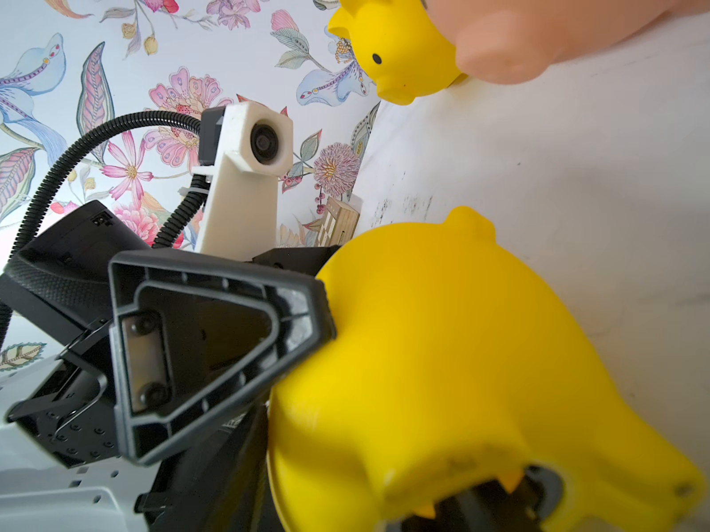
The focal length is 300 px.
### Estimate the distance from the camera to the point at x=111, y=62. A rough figure will do. Answer in a sentence.
It's about 17 in away.

### What depth does the camera see the point at x=455, y=136 at? A rough figure will do. Answer in a sentence.
The depth is 9 in.

### Could you estimate how far the point at x=685, y=115 is from the camera? A rough figure will do. Tell me briefly.
Maybe 4 in.

### how far away is the point at x=369, y=56 from the camera in this shot
A rough figure will do. Tell me briefly.
Approximately 8 in.

### Would you say the point at x=250, y=517 sits under 4.3 in away from the camera?
yes

### What distance separates the point at x=111, y=62 from the point at x=685, y=115? A rough figure will do. Tell me briefly.
About 25 in.

